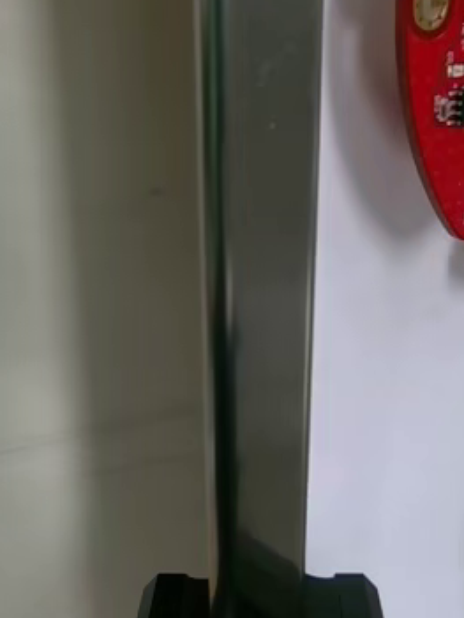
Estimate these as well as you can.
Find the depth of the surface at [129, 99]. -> 4.1 inches
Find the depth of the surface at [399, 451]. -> 6.3 inches
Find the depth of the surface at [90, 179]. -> 4.3 inches
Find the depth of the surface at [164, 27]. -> 4.1 inches
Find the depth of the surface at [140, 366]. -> 4.9 inches
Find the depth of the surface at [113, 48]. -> 4.0 inches
